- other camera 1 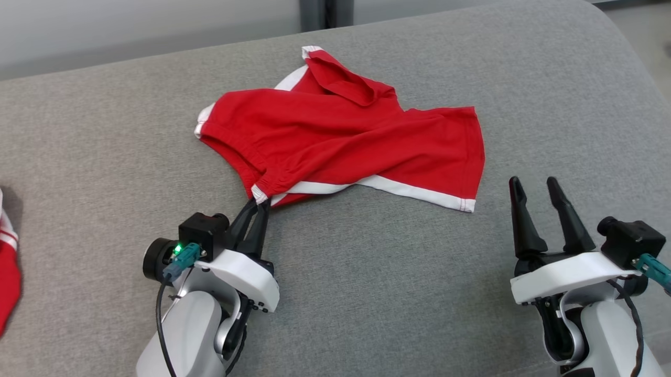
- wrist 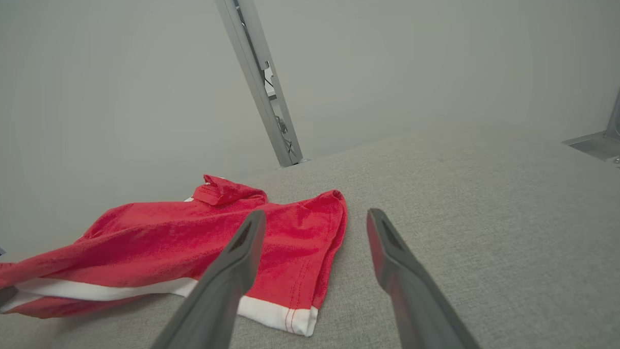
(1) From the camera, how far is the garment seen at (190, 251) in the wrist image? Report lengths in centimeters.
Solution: Roughly 22.6 centimeters
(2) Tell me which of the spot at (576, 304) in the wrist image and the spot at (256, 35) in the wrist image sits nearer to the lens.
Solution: The spot at (576, 304) in the wrist image
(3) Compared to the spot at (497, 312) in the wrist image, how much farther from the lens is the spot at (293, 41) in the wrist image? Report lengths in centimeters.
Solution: Roughly 44.5 centimeters
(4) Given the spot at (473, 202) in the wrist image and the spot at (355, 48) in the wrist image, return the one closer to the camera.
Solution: The spot at (473, 202) in the wrist image
